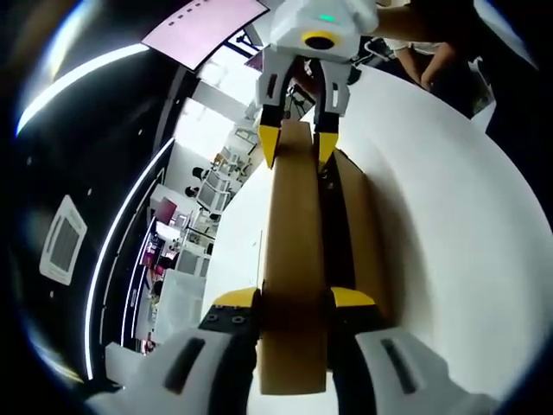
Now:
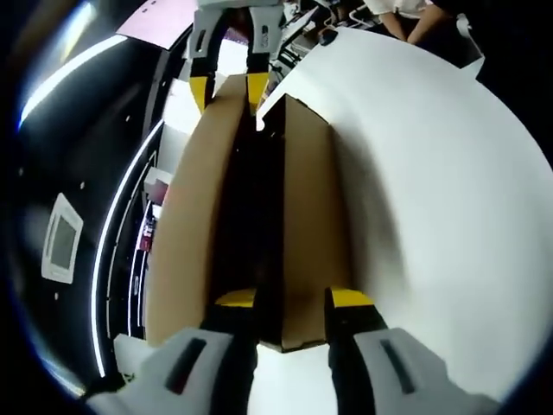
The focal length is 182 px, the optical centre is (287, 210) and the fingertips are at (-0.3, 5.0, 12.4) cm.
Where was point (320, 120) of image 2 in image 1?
[356, 170]
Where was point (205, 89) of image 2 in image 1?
[276, 141]
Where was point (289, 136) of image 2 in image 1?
[344, 189]
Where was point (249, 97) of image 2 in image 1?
[319, 155]
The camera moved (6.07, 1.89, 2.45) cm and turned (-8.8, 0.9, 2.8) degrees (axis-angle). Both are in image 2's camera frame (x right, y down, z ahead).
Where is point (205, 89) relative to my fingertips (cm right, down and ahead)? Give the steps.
Same point in image 1: (276, 141)
Lens distortion: too large to triangulate
Depth by eye: about 14.3 cm
Right of the camera: about -8.5 cm
Down from the camera: about -12.5 cm
Offset = (right, down, depth) - fingertips = (-8.5, -12.5, 14.3) - (-0.3, 5.0, 12.4) = (-8.2, -17.5, 1.9) cm
If I closed now, would that point be between the fingertips? no
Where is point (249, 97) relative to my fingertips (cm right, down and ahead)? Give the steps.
Same point in image 1: (319, 155)
Lens distortion: too large to triangulate
Depth by eye: about 15.9 cm
Right of the camera: about -4.0 cm
Down from the camera: about -11.7 cm
Offset = (right, down, depth) - fingertips = (-4.0, -11.7, 15.9) - (-0.3, 5.0, 12.4) = (-3.7, -16.7, 3.5) cm
If I closed now, would that point be between the fingertips? no
